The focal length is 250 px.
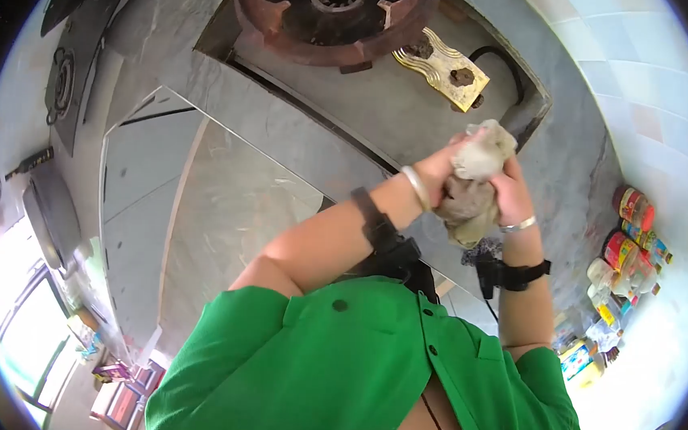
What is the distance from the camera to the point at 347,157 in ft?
1.422

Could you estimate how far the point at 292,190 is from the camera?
133.1cm

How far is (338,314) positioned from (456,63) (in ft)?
1.539

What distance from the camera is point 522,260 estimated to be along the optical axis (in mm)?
271

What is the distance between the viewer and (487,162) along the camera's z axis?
24.3 centimetres

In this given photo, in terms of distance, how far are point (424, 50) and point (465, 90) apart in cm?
11.1

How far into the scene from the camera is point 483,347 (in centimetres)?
19.4

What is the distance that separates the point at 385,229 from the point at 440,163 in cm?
10.6

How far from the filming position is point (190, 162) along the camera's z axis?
4.229 feet

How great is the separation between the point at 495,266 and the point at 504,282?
1.15 inches

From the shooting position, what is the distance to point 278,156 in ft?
1.449

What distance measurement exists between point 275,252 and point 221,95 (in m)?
0.334

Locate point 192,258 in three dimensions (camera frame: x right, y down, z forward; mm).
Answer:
(-1145, 330, 1598)

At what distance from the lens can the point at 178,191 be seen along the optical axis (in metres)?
1.313

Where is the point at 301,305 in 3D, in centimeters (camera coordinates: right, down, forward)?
(-3.6, 7.6, 19.8)

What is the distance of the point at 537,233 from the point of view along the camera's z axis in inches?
10.23

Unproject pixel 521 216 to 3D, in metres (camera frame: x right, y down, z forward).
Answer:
(0.230, 0.003, 0.263)
